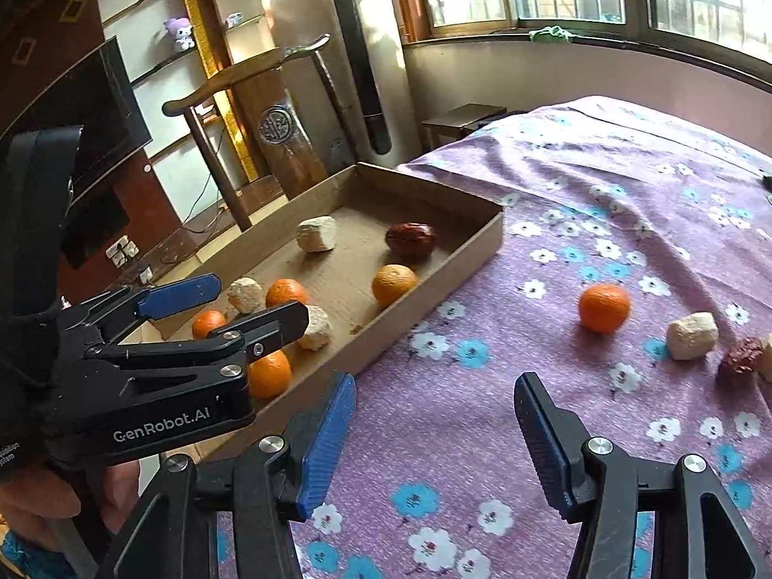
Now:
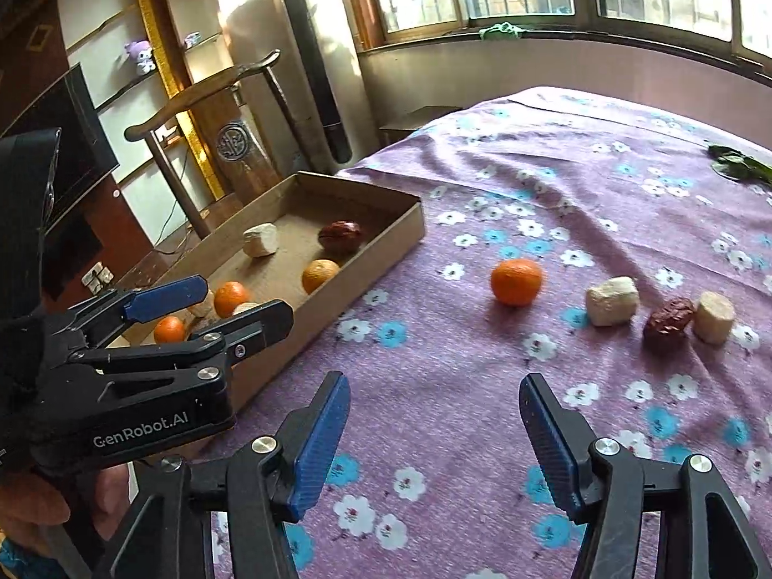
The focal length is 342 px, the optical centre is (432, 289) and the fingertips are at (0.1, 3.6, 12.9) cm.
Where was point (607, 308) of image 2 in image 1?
[691, 344]
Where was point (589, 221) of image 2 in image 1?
[667, 248]
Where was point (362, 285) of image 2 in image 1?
[439, 296]
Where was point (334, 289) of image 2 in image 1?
[413, 300]
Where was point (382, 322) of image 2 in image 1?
[461, 339]
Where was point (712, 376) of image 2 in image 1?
out of view
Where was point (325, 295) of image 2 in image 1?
[404, 306]
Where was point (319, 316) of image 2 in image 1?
[393, 327]
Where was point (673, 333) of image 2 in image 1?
[746, 373]
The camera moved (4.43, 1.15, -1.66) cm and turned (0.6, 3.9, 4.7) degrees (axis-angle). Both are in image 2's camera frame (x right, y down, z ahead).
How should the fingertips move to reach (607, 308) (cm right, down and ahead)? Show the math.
Same point in image 1: (691, 344)
Lens distortion: too large to triangulate
Depth ≈ 19.8 cm
Right of the camera ≈ 11.2 cm
Down from the camera ≈ 1.2 cm
From the fingertips = (right, down, depth) − fingertips = (11.2, 1.2, 19.8) − (0.1, 3.6, 12.9) = (11.1, -2.4, 6.9) cm
Between the fingers? no
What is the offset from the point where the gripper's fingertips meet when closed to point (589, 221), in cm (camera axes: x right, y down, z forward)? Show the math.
Same point in image 1: (667, 248)
Lens distortion: too large to triangulate
Depth ≈ 27.0 cm
Right of the camera ≈ 13.6 cm
Down from the camera ≈ -5.9 cm
From the fingertips = (right, down, depth) − fingertips = (13.6, -5.9, 27.0) − (0.1, 3.6, 12.9) = (13.5, -9.5, 14.1) cm
Between the fingers? no
